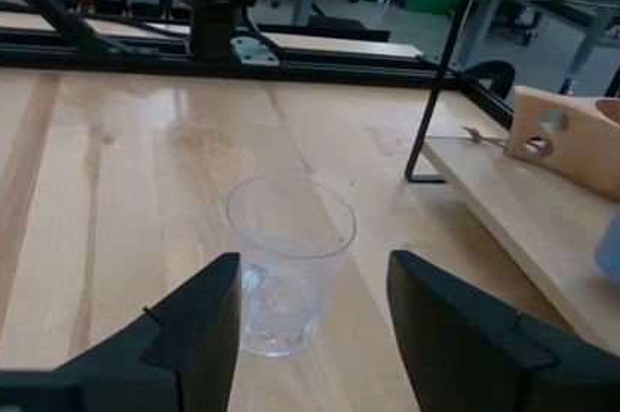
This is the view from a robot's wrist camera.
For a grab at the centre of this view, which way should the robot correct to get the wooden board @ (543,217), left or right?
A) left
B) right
B)
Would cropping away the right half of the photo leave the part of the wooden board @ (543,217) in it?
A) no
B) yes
A)
